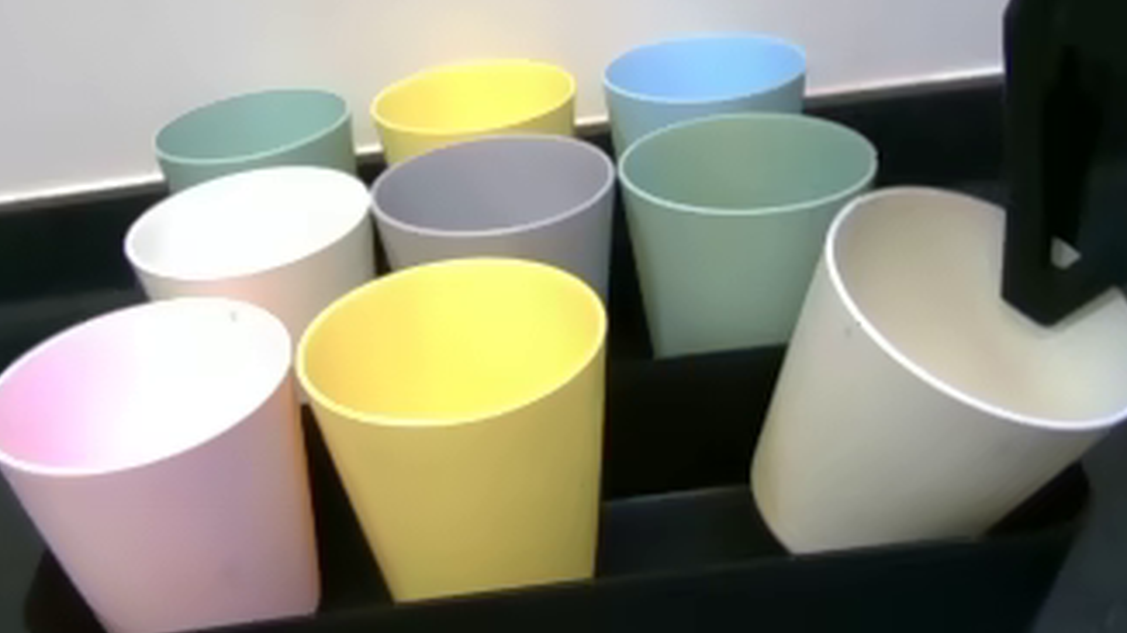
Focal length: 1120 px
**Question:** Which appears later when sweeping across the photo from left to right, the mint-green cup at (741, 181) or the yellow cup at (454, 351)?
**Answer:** The mint-green cup

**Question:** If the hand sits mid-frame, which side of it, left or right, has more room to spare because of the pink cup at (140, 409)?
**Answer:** Right

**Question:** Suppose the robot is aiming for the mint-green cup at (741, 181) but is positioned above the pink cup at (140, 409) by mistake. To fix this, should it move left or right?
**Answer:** Right

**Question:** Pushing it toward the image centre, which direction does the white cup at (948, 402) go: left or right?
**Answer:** Left

